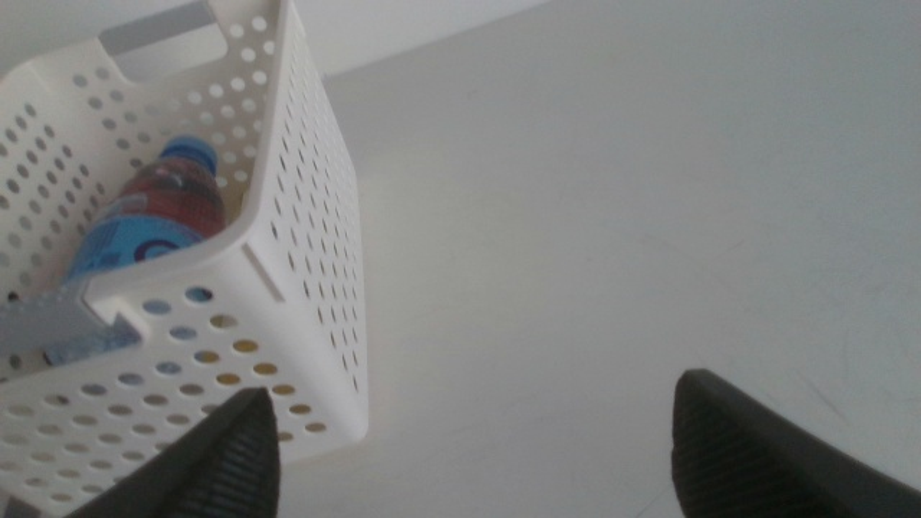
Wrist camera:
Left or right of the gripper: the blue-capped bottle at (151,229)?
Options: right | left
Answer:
left
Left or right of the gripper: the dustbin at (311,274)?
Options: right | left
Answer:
left
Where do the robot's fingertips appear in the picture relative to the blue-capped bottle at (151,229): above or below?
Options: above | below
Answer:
below
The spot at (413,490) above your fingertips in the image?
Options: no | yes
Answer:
no
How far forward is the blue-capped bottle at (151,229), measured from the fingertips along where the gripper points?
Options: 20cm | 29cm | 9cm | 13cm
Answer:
20cm
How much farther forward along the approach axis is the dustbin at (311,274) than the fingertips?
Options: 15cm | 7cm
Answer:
15cm
